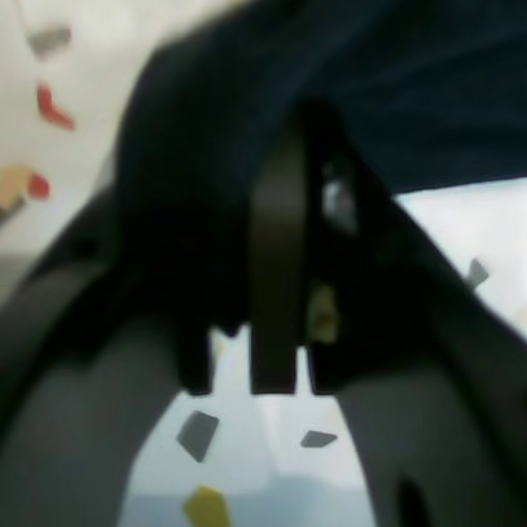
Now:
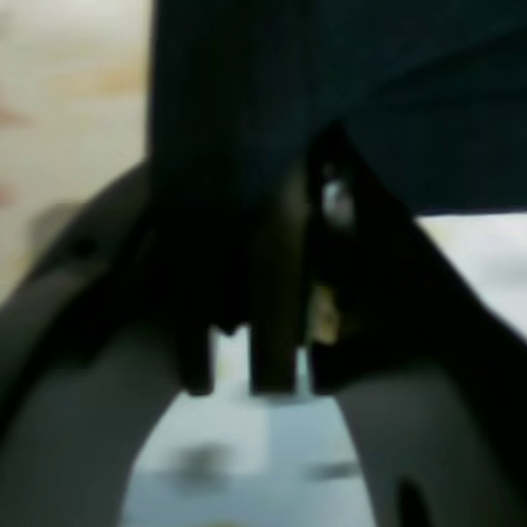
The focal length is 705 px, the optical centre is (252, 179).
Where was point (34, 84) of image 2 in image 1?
[99, 88]
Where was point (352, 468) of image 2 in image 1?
[348, 430]
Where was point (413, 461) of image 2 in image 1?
on the gripper
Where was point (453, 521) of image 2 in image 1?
on the gripper
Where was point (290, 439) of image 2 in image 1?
[297, 404]
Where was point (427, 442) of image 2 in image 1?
on the gripper
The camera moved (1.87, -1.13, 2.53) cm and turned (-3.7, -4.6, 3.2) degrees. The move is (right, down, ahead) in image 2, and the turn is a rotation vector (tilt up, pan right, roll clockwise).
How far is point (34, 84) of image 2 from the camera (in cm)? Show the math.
In image 1: (99, 88)
Lens distortion: small
Without the rotation = (99, 88) rotated by (3.7, 4.6, -3.2) degrees = (150, 50)
Disparity in x = 150 - 34 = 116 px
Pixels from centre = 150 - 252 = -102 px
Depth = (focal length · move right - pixels from centre · move ahead) / disparity = (705 · 1.87 - (-102) · 2.53) / 116 = (1318.35 - (-258.06)) / 116 = 1576.41 / 116 = 13.6 cm
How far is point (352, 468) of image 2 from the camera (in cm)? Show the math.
In image 1: (348, 430)
Lens distortion: small
Without the rotation = (348, 430) rotated by (3.7, 4.6, -3.2) degrees = (416, 376)
Disparity in y = 376 - 468 = -92 px
Pixels from centre = 376 - 179 = 197 px
Depth = (focal length · move down - pixels from centre · move ahead) / disparity = (705 · (-1.13) - 197 · 2.53) / (-92) = (-796.65 - 498.41) / (-92) = -1295.06 / (-92) = 14.1 cm
